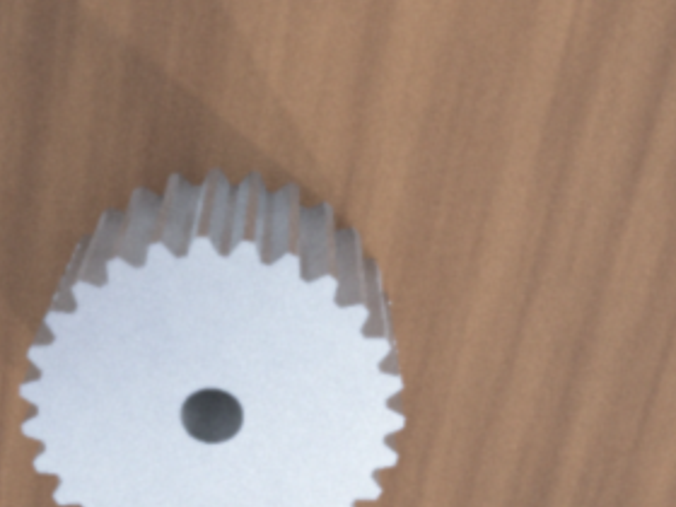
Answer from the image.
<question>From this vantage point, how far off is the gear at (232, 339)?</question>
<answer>13.7 cm</answer>
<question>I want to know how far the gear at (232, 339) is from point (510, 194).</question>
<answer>4.1 cm</answer>
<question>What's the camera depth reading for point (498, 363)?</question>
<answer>16.4 cm</answer>
